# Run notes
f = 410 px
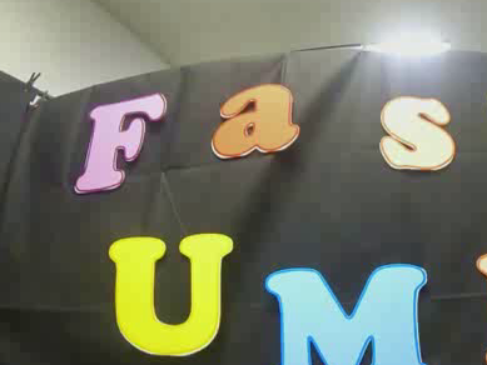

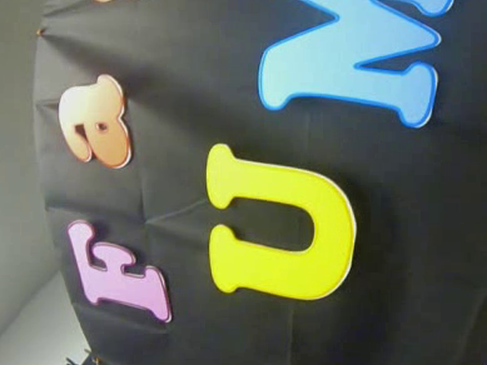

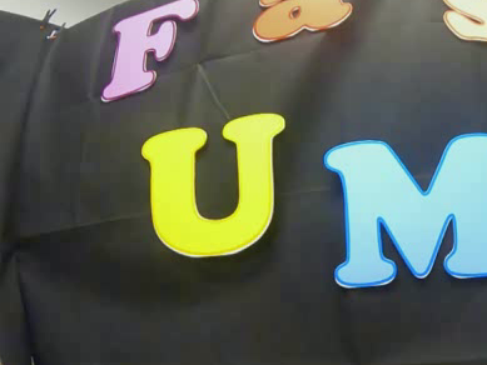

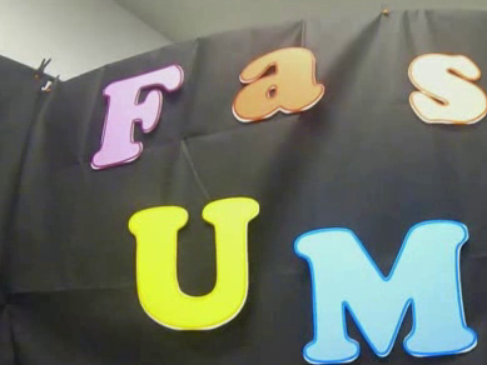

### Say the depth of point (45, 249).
In this image, the depth of point (45, 249) is roughly 97.7 centimetres.

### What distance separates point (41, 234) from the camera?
Measured from the camera, point (41, 234) is 99.2 centimetres away.

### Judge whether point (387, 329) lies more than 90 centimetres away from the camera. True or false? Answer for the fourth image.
False.

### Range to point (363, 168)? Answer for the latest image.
The distance between the lens and point (363, 168) is 85.1 centimetres.

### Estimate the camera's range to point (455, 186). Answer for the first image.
Point (455, 186) sits 86.3 centimetres from the camera.

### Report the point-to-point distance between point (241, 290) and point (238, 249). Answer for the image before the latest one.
Between point (241, 290) and point (238, 249), the distance is 9.4 centimetres.

